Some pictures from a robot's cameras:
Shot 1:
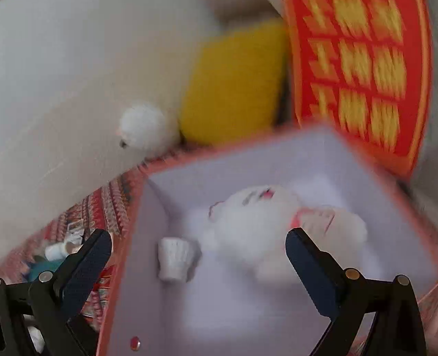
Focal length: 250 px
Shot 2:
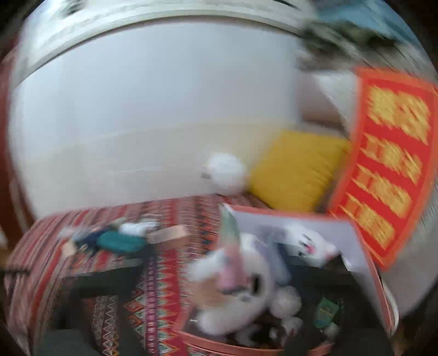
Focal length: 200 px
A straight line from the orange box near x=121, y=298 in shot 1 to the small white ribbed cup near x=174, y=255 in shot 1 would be 4.5 in long.
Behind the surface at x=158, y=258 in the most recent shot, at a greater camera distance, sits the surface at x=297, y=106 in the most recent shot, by 11.7 in.
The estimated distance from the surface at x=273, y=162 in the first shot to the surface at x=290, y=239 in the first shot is 10.7 in.
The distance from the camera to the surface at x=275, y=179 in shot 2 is 23.1 in.
